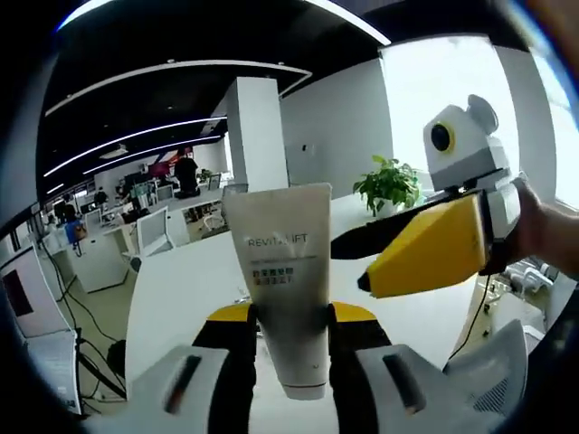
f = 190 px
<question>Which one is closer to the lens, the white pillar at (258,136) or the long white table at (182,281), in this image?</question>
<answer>the long white table</answer>
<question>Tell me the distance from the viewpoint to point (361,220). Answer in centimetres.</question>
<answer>106.7 centimetres</answer>
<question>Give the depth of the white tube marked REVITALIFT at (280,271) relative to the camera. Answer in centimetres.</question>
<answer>9.8 centimetres</answer>
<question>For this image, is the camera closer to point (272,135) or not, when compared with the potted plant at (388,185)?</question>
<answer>no</answer>
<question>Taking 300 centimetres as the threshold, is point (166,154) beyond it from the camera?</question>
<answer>yes</answer>
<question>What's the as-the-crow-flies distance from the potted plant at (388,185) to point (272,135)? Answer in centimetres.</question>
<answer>246.1 centimetres</answer>
